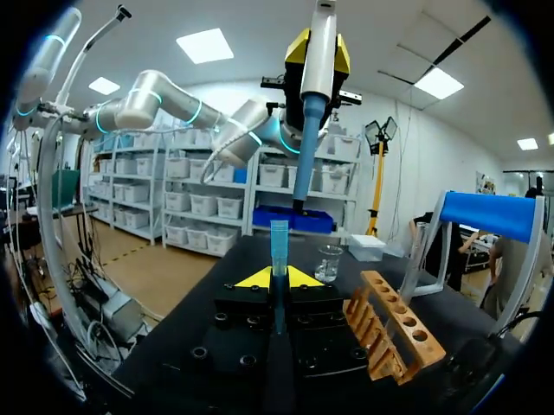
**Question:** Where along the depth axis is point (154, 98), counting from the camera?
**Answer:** 0.37 meters

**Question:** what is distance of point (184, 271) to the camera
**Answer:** 1.65 meters

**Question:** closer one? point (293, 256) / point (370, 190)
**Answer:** Point (293, 256)

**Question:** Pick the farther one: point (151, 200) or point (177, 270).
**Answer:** Point (151, 200)

